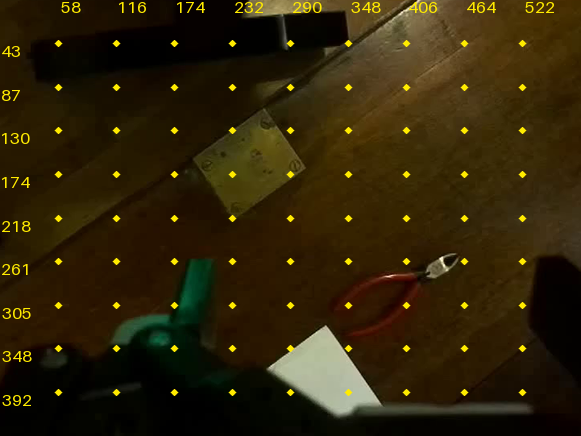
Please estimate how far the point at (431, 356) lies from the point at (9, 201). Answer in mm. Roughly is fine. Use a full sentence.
The distance of the point at (431, 356) from the point at (9, 201) is about 977mm.

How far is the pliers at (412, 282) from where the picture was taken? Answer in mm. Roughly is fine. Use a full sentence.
Along the camera's viewing axis, the pliers at (412, 282) are 563mm out.

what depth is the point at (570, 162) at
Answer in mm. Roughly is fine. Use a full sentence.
In camera coordinates, the point at (570, 162) has a depth of 585mm.

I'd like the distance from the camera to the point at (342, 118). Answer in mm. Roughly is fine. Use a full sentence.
The camera sees the point at (342, 118) at a depth of 543mm.

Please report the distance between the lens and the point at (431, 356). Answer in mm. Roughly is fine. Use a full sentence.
In this image, the depth of the point at (431, 356) is roughly 574mm.

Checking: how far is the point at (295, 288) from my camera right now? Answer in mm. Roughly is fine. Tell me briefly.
The point at (295, 288) sits 545mm from the camera.

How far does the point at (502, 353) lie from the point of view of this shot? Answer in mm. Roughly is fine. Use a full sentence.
The photo places the point at (502, 353) at a depth of 588mm.

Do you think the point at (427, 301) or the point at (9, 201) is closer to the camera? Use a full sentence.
In the depth comparison of the point at (427, 301) and the point at (9, 201), the closer one is the point at (427, 301).

